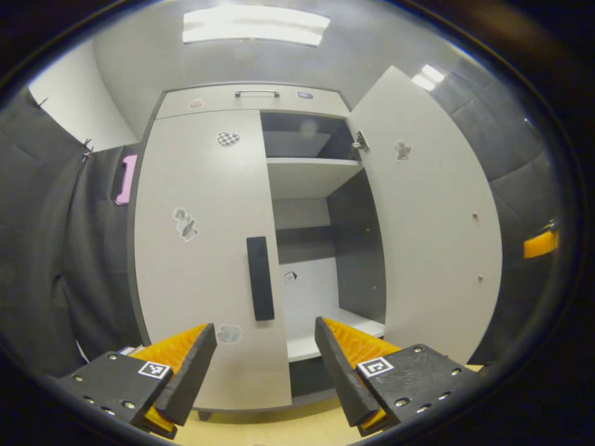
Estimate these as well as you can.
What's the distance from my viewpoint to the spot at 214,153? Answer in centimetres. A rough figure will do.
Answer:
34cm
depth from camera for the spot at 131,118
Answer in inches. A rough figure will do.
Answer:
61in
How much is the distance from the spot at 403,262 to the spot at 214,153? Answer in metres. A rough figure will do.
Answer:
0.44m
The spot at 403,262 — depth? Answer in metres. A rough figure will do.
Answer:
0.34m
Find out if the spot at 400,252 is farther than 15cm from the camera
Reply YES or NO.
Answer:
YES
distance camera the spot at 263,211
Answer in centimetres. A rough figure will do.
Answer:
34cm
